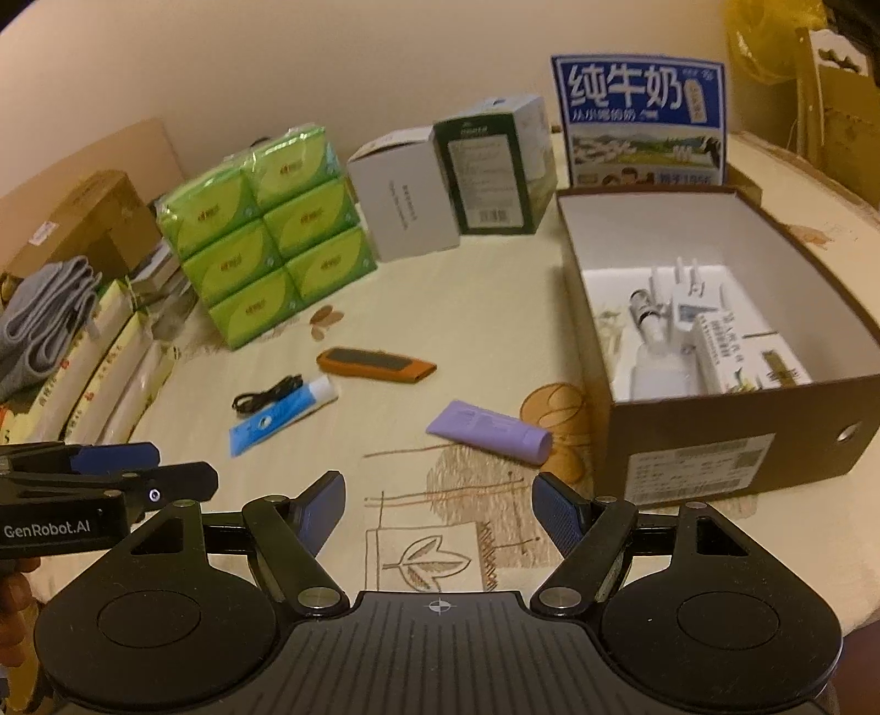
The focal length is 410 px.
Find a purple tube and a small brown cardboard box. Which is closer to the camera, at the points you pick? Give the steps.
Purple tube: at (462, 423), depth ≈ 35.0 cm
Small brown cardboard box: at (102, 221), depth ≈ 65.3 cm
Compare the depths: 35.0 < 65.3
Answer: purple tube
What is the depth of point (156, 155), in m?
1.016
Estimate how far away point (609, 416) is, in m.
0.201
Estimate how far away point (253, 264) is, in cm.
52.4
